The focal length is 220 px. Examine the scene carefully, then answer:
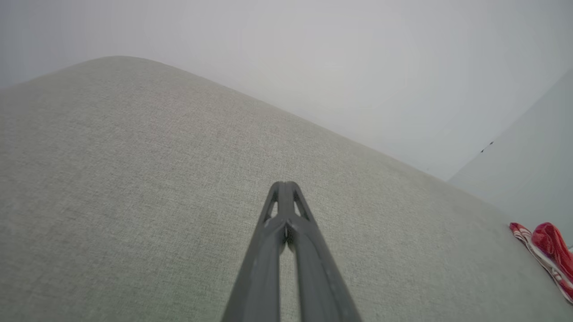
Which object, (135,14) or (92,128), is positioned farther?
(135,14)

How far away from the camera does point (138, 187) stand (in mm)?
192

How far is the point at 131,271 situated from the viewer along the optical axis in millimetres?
147

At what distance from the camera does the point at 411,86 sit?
58.6cm

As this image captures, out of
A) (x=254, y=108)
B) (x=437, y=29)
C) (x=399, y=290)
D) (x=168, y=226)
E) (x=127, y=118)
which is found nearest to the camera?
(x=168, y=226)

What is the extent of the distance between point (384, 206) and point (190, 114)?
301mm

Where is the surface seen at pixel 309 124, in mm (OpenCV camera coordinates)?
(51, -56, 432)

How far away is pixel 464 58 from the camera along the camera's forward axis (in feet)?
1.759

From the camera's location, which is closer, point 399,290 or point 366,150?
point 399,290

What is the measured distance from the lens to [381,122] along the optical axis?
655mm

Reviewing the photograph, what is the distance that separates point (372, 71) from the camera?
0.569 meters

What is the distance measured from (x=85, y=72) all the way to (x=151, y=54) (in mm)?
288

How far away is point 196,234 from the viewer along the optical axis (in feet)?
0.591

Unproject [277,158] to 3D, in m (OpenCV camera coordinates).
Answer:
(-0.008, 0.008, 0.294)

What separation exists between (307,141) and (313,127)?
73 millimetres

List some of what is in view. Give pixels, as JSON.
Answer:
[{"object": "garment", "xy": [548, 253]}]

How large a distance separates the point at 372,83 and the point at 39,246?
2.153ft

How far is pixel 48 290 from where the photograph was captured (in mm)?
124
